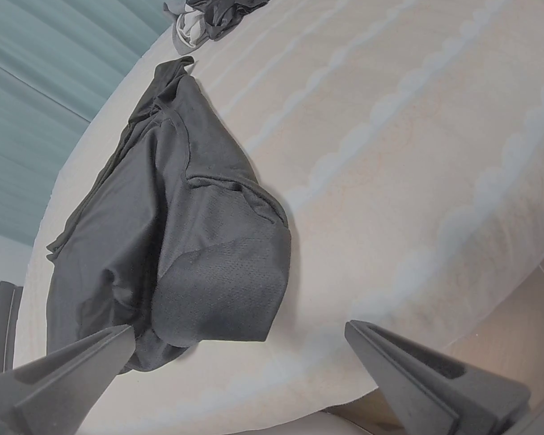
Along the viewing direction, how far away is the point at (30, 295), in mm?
The depth is 498 millimetres.
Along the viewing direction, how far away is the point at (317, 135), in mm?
The depth is 158 millimetres.
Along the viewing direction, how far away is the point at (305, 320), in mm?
The depth is 118 millimetres.
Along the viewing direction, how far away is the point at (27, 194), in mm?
The depth is 1301 millimetres.
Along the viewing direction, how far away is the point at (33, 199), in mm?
The depth is 1364 millimetres.
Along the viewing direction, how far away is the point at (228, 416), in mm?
The depth is 122 millimetres.
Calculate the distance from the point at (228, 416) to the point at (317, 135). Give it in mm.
~198 millimetres
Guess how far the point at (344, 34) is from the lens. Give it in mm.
Its depth is about 184 millimetres.
